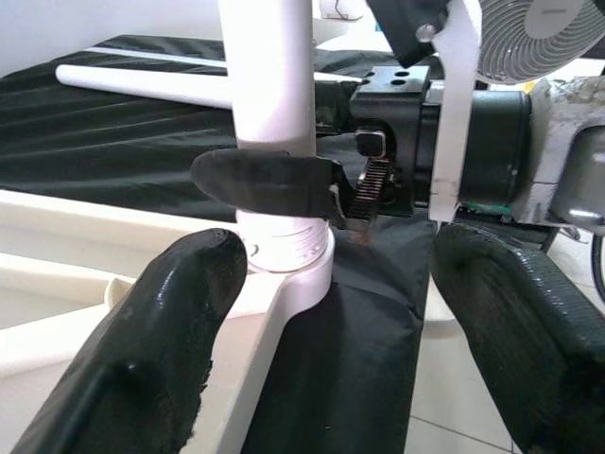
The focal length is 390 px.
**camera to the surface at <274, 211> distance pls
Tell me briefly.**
The camera is 14.4 cm from the surface at <274, 211>.

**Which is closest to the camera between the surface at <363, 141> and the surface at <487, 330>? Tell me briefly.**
The surface at <487, 330>, it seems.

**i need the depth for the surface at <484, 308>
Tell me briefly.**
Looks like 7.6 cm.

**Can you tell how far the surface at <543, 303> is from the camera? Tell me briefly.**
Roughly 6.3 cm from the viewpoint.

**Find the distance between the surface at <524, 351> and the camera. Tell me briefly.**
Looks like 6.5 cm.

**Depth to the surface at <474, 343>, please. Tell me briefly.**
The depth is 8.1 cm.

